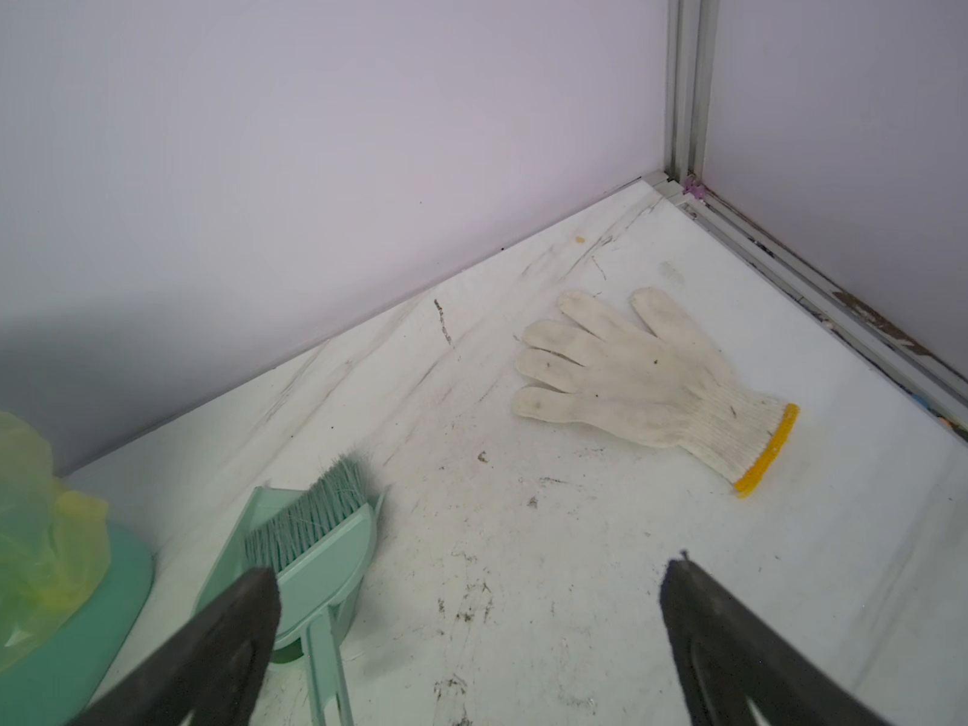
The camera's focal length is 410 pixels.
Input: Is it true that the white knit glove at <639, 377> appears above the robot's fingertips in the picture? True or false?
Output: True
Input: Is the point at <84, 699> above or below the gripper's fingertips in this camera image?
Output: Below
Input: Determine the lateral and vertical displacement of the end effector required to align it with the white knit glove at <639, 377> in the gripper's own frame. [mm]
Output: Right: 145 mm; down: 79 mm
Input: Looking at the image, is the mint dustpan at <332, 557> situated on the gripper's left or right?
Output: Left
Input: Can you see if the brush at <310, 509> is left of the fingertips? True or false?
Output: True
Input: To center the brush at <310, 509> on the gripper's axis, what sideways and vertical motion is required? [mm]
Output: Left: 133 mm; down: 190 mm
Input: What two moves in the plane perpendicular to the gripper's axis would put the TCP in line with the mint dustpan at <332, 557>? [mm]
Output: Left: 101 mm; down: 190 mm
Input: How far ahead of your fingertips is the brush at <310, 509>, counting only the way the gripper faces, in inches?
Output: 7.9 in
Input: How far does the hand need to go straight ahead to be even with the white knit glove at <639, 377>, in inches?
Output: 8.8 in
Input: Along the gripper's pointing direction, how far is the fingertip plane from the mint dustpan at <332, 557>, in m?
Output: 0.156 m
